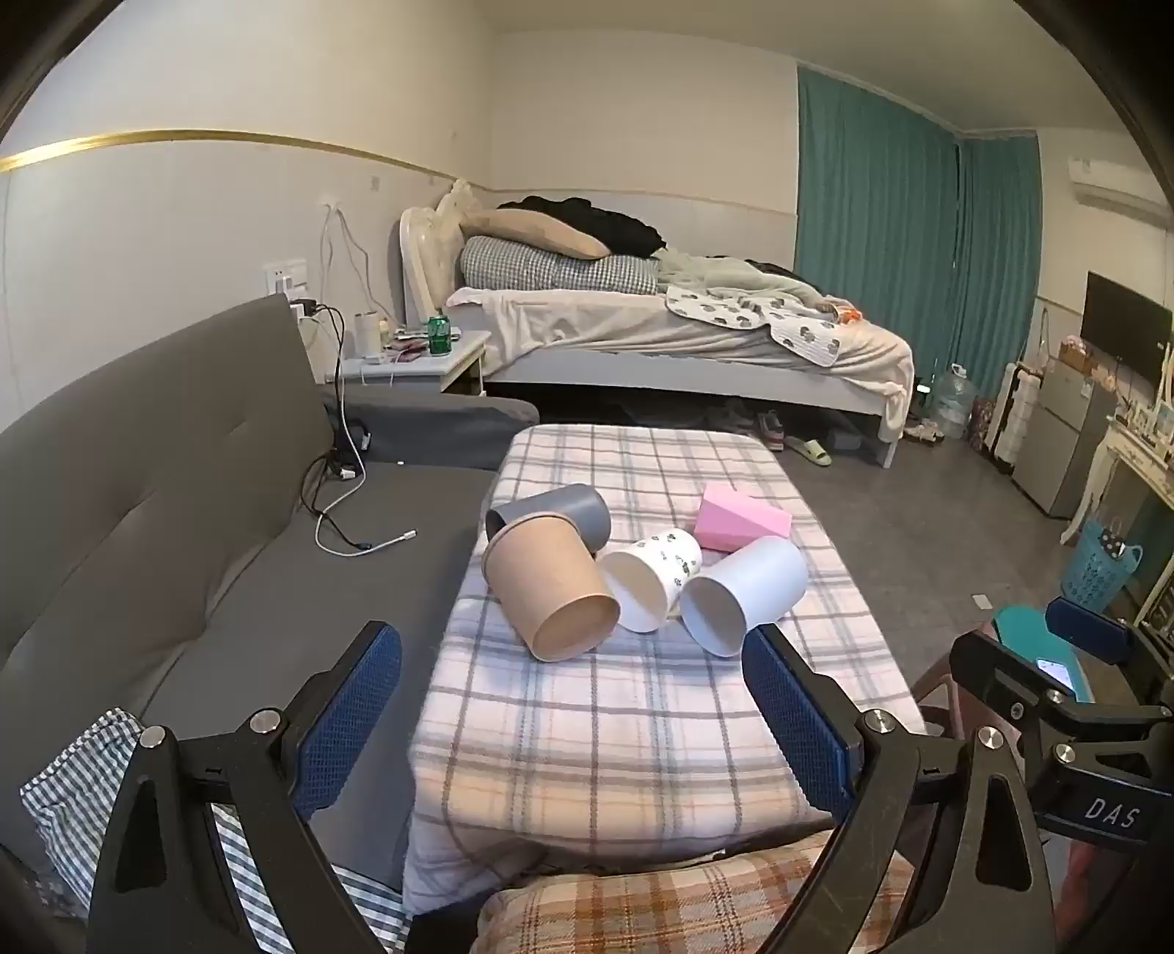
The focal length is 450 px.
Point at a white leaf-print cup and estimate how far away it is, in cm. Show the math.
Pixel: (654, 577)
Edges: (640, 540), (670, 611)
Apparent span = sqrt((670 - 640)^2 + (611 - 540)^2) = 77 px
Physical span: about 6.2 cm
Distance from the camera = focal length * physical span / apparent span = 450 * 6.2 / 77 = 36.2 cm
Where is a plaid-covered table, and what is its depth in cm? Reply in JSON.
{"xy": [610, 734], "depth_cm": 28.2}
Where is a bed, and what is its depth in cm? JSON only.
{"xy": [661, 331], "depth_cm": 157.6}
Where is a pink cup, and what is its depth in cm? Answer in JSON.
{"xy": [742, 525], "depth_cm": 42.0}
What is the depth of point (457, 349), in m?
1.31
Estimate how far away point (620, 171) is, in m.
2.43
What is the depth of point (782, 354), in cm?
153.3
